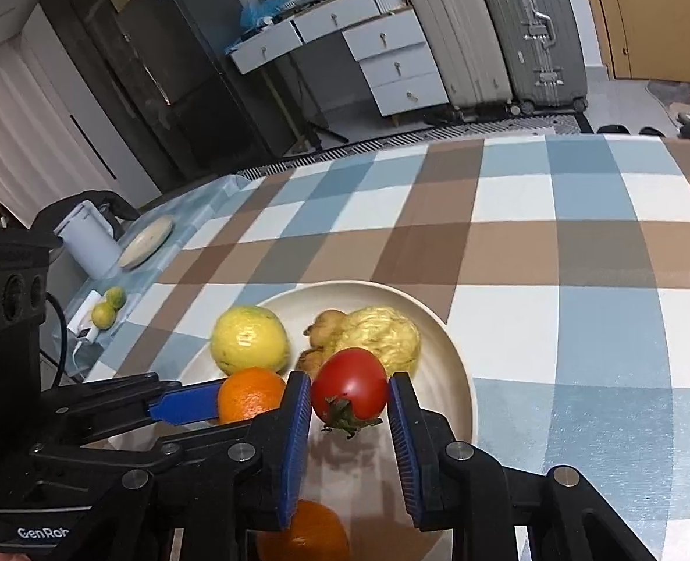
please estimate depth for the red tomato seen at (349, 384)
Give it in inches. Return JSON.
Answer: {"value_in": 4.6}
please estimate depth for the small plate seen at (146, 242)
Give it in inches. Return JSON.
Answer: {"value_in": 33.4}
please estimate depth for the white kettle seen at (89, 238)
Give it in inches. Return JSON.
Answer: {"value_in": 35.6}
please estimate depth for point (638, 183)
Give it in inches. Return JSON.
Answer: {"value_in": 8.3}
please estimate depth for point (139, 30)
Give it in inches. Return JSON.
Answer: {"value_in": 60.5}
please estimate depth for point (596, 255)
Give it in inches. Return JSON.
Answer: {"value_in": 7.4}
